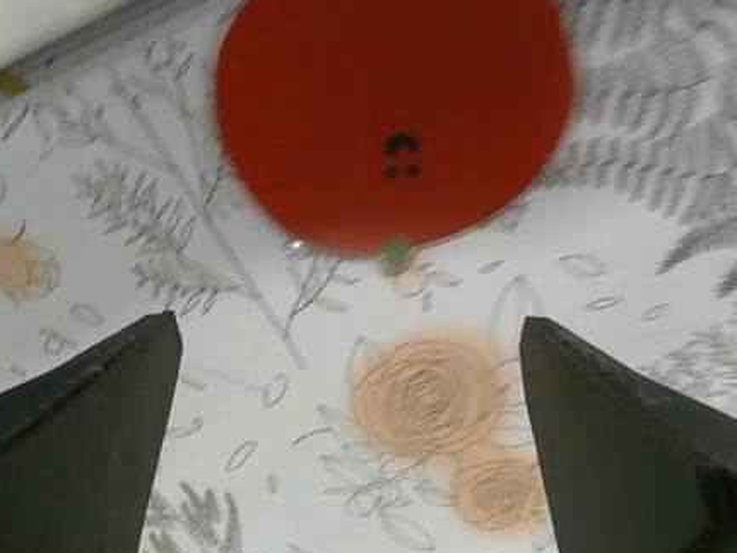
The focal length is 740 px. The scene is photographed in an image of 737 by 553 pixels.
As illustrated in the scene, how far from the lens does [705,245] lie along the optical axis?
0.641 feet

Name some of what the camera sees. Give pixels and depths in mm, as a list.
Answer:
- red coaster [392, 88]: 172 mm

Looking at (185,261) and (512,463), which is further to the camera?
(512,463)

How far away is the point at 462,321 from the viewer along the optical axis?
0.20 metres

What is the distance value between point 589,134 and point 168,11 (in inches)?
4.28

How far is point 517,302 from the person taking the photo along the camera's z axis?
20.0 cm

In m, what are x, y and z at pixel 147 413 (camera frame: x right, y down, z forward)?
(-0.039, 0.024, 0.131)

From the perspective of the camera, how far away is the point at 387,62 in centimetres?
16.9

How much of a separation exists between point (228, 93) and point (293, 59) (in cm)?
1.7

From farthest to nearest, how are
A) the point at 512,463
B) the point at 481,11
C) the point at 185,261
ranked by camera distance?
the point at 512,463, the point at 185,261, the point at 481,11

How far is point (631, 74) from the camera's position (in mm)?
175

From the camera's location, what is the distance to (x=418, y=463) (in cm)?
22.1

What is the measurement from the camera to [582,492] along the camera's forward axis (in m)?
0.11

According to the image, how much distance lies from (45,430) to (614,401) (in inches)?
2.84

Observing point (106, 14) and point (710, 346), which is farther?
point (710, 346)

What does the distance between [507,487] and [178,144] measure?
139 mm

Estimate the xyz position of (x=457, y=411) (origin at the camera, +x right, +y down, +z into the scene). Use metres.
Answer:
(0.025, 0.038, 0.213)

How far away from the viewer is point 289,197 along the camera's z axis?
0.18 m
